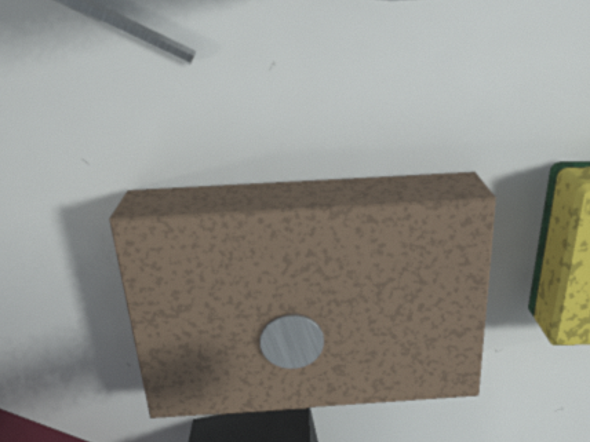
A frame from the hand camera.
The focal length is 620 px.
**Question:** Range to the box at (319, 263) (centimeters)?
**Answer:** 20.2 cm.

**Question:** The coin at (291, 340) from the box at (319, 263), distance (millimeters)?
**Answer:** 30 mm.

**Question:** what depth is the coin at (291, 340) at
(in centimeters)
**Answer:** 21.2 cm.

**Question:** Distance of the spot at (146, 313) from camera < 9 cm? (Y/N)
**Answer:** N.

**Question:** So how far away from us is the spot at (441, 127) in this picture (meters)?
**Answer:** 0.211 m.

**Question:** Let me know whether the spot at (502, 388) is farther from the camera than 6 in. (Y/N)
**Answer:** Y.

